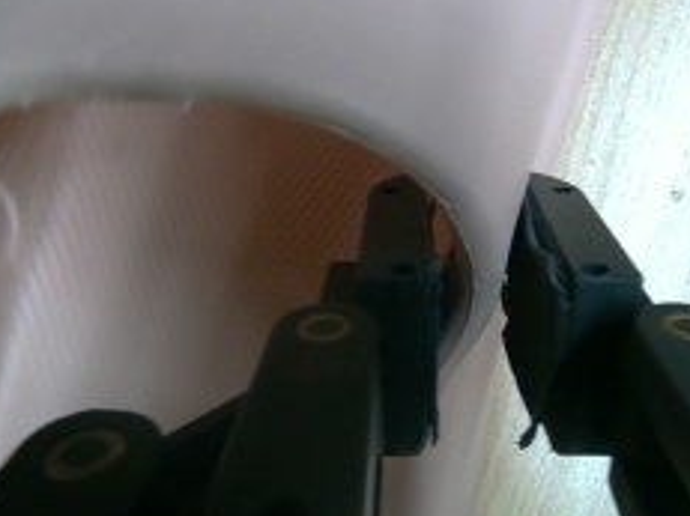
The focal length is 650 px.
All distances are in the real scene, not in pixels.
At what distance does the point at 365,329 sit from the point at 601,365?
0.03 m

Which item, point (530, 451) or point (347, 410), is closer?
point (347, 410)

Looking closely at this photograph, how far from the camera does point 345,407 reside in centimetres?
6.4

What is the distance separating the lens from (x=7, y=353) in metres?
0.13

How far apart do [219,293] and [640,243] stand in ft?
0.30

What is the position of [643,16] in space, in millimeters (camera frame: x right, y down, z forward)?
(66, -53, 134)

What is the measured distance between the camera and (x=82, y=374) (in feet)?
0.46

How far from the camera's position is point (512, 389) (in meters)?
0.14

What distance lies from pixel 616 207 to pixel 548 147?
2.0 centimetres

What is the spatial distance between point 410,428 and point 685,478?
0.118 ft

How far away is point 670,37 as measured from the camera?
0.438ft

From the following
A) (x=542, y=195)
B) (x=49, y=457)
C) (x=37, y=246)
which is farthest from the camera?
(x=37, y=246)

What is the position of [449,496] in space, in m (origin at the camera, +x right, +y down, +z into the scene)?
(0.022, 0.050, 0.136)

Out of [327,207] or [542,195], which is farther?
[327,207]

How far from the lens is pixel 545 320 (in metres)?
0.08

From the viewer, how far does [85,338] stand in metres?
0.14

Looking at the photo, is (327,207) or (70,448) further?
(327,207)

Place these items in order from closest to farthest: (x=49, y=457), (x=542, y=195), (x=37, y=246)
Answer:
(x=49, y=457) → (x=542, y=195) → (x=37, y=246)

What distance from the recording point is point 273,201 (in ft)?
0.44

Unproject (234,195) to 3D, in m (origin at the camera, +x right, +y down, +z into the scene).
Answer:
(-0.022, -0.013, 0.137)

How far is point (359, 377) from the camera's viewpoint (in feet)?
0.22

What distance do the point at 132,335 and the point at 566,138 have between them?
10.2cm
